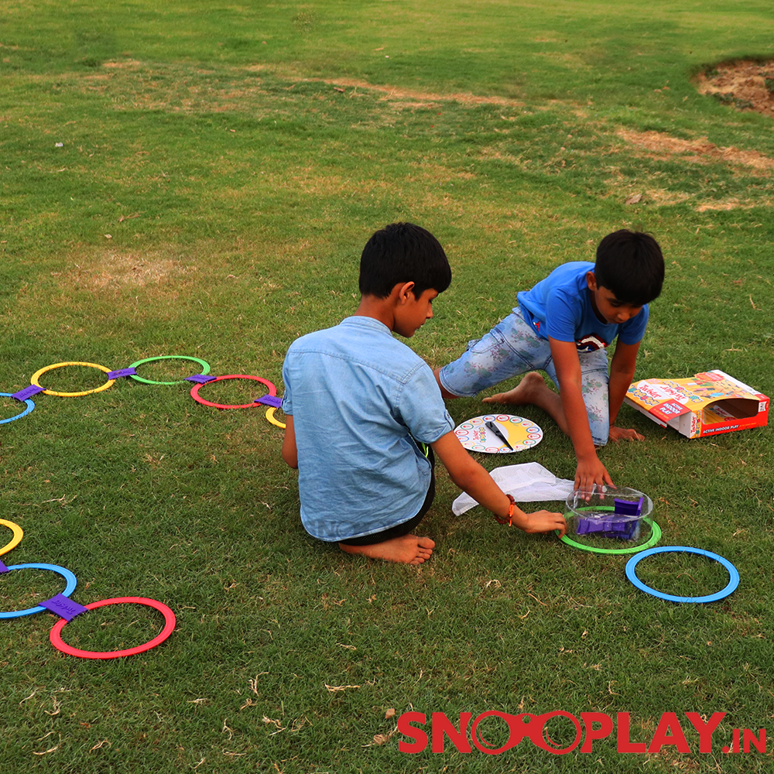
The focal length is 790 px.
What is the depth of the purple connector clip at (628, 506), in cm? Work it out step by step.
Edges: (614, 506), (641, 507)
True size ~ 12.3 cm
Size in the image = sqrt((641 - 614)**2 + (507 - 506)**2) = 27 px
Depth = focal length * true size / size in the image = 790 * 12.3 / 27 = 359.9 cm
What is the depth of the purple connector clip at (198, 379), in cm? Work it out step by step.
Edges: (185, 378), (216, 380)
True size ~ 19.6 cm
Size in the image = sqrt((216 - 185)**2 + (380 - 378)**2) = 31 px
Depth = focal length * true size / size in the image = 790 * 19.6 / 31 = 499.5 cm
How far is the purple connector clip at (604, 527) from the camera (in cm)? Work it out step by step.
Edges: (578, 522), (640, 529)
True size ~ 28.1 cm
Size in the image = sqrt((640 - 578)**2 + (529 - 522)**2) = 62 px
Depth = focal length * true size / size in the image = 790 * 28.1 / 62 = 358.0 cm
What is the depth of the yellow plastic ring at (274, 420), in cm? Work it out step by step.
Edges: (269, 407), (281, 428)
True size ~ 14.2 cm
Size in the image = sqrt((281 - 269)**2 + (428 - 407)**2) = 24 px
Depth = focal length * true size / size in the image = 790 * 14.2 / 24 = 467.4 cm
